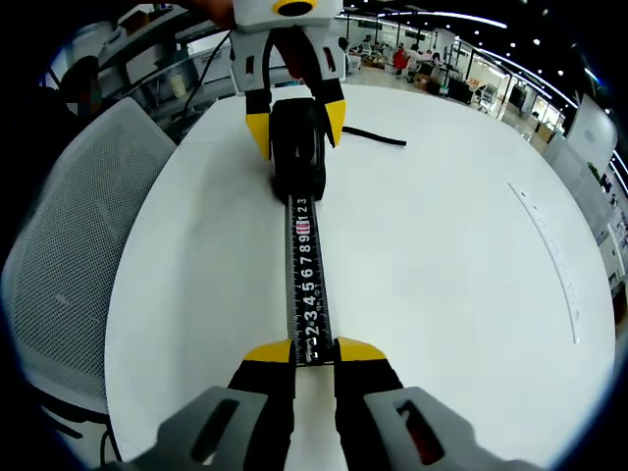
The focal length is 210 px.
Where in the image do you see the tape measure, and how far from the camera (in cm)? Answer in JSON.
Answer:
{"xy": [296, 146], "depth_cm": 16.2}

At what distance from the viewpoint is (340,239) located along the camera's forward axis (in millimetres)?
173

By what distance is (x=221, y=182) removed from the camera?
21.9 centimetres

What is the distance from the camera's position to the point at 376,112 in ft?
1.09

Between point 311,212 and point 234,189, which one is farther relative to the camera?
point 234,189

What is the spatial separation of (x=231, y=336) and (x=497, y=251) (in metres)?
0.27

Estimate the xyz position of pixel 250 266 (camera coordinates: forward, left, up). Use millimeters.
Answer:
(160, 54, -20)

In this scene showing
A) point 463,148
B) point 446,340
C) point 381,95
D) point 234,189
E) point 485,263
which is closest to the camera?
point 446,340

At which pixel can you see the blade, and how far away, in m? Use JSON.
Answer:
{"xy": [304, 274], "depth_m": 0.140}

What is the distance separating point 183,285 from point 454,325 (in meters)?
0.23

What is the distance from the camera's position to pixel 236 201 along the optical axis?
0.655ft

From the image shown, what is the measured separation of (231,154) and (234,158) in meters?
0.01

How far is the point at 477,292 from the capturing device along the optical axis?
0.467 feet

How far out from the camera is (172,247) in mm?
170

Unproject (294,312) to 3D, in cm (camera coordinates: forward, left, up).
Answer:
(12.4, 1.5, -4.4)

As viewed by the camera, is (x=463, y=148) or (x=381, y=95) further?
(x=381, y=95)

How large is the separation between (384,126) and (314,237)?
0.862 feet

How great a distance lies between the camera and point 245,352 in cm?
12.3

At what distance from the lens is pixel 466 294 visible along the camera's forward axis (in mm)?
142
